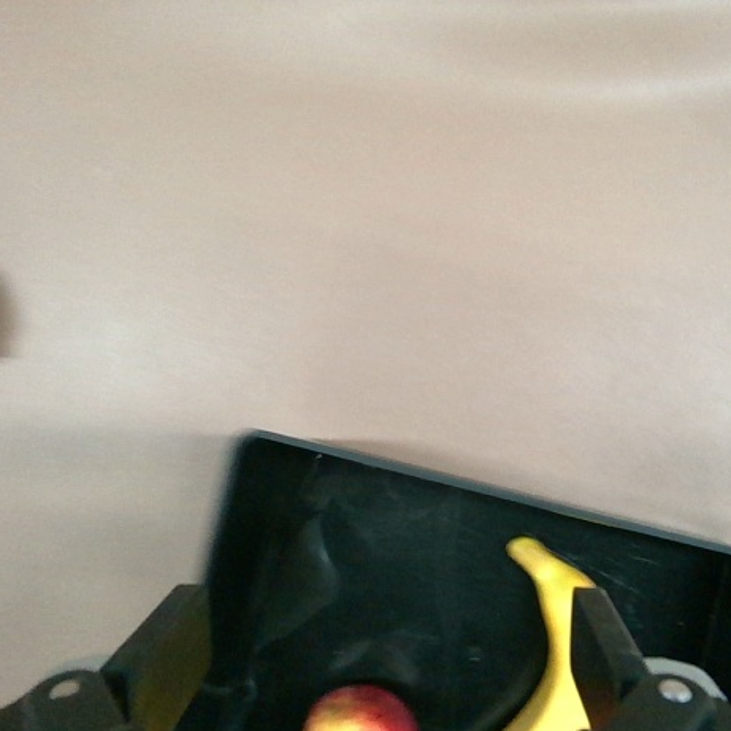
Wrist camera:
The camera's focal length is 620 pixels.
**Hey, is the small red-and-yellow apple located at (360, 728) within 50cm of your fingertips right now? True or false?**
true

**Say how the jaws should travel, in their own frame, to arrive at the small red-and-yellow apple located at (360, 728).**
left by 2.8cm, down by 14.6cm, forward by 16.8cm

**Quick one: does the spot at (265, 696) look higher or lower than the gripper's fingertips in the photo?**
lower

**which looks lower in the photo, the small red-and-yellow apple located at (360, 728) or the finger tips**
the small red-and-yellow apple located at (360, 728)

